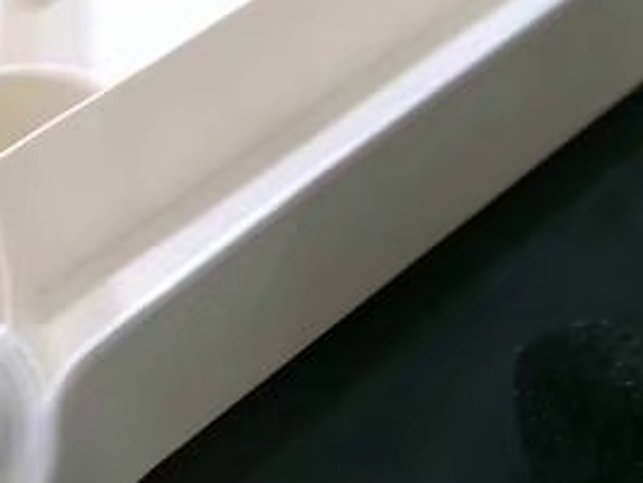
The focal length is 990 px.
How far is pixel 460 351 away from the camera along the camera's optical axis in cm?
17.1

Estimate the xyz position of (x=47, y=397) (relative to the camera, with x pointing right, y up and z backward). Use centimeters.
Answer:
(-3.3, -1.9, -11.6)

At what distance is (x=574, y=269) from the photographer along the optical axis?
183 millimetres

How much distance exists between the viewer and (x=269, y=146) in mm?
167

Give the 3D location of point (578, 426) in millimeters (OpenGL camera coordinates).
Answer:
(23, -17, -94)

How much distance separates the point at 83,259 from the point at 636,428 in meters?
0.09

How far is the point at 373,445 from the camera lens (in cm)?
16.0

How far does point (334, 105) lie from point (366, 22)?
1.5cm

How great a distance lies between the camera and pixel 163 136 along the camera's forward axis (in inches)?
6.08

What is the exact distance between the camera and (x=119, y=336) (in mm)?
123

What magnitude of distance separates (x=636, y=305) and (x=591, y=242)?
0.049ft

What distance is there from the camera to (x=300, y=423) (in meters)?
0.16

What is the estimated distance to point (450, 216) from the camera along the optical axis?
0.18 metres

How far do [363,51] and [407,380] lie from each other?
0.06 metres

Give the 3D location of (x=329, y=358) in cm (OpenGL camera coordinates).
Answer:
(0.1, -2.0, -17.1)

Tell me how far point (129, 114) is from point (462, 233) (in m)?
0.07

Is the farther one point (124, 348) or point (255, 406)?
point (255, 406)

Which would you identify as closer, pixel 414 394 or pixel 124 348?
pixel 124 348

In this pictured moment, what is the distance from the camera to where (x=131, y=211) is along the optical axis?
155mm

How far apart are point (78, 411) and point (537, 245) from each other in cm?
9.7
